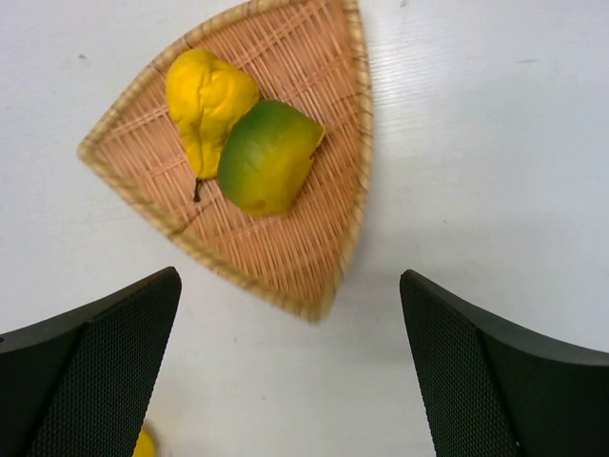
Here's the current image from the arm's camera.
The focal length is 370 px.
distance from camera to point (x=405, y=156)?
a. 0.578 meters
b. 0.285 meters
b
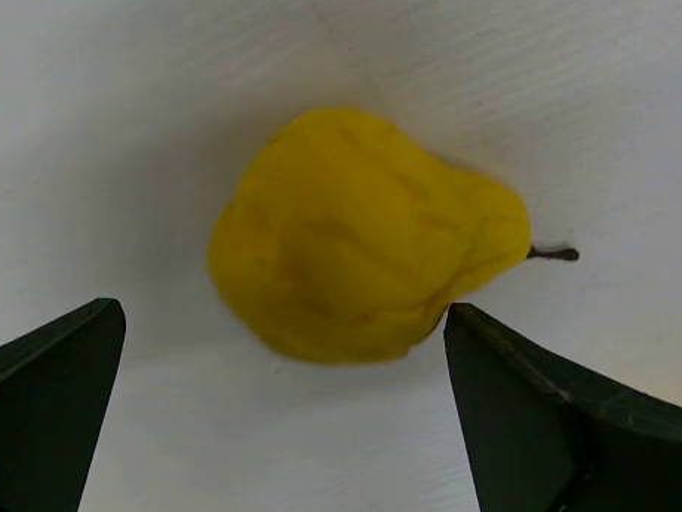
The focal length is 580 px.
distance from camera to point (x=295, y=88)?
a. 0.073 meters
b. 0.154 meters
b
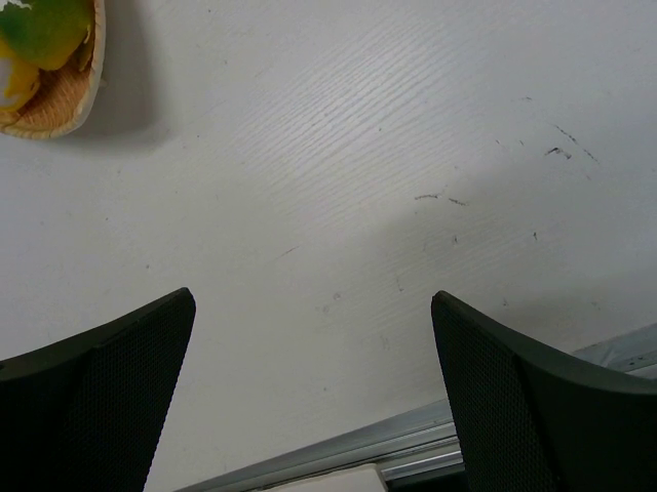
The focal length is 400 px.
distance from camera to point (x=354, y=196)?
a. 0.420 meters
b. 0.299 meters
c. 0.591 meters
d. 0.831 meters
b
